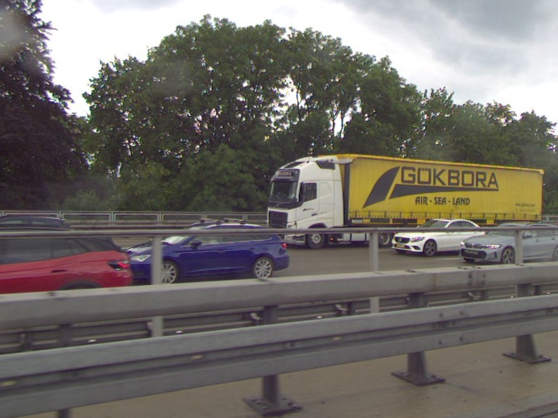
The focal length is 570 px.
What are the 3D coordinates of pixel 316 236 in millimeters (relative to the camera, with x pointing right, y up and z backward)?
(1624, -1157, -24990)

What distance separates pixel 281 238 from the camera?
604 inches

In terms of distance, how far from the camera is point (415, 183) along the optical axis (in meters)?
27.2

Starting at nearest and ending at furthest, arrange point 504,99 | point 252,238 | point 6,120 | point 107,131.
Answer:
point 252,238 < point 6,120 < point 107,131 < point 504,99

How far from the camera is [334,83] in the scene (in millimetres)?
45864

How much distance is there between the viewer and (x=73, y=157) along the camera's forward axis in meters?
38.5

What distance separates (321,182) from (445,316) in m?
20.8

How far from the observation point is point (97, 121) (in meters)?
57.5

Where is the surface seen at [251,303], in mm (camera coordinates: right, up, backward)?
(-181, -590, -3729)

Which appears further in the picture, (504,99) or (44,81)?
(504,99)

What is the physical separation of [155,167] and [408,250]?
68.3 ft

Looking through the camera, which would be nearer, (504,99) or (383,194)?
(383,194)

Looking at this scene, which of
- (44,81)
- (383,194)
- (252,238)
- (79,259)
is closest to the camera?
(79,259)

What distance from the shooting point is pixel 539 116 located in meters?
65.2

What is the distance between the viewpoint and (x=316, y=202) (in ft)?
81.7

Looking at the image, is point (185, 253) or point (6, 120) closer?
point (185, 253)

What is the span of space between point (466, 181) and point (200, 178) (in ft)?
59.0

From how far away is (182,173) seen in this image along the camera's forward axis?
39791mm

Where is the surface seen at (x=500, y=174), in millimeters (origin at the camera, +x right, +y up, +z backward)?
(11961, 1792, -30657)

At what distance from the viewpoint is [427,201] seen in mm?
28022

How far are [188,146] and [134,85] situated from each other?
10771 millimetres

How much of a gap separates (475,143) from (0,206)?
39956mm

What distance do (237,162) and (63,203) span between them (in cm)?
1203
